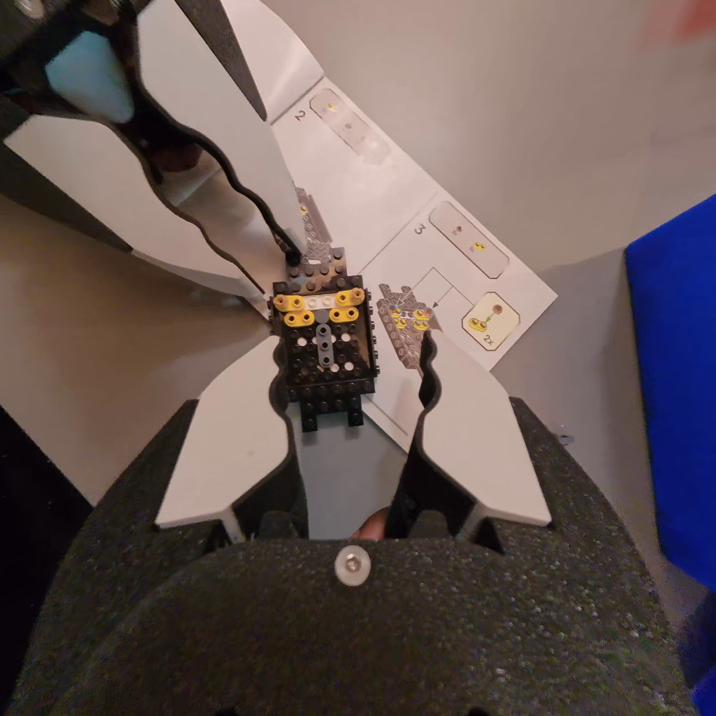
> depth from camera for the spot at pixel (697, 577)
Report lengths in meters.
0.155 m.
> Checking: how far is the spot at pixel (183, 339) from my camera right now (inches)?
6.6 in.
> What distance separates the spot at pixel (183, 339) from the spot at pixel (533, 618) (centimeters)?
18.0 cm.
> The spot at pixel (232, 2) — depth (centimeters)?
17.8 cm.
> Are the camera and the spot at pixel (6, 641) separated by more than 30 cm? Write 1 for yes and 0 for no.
0
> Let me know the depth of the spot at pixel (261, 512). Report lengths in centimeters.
6.8 cm.
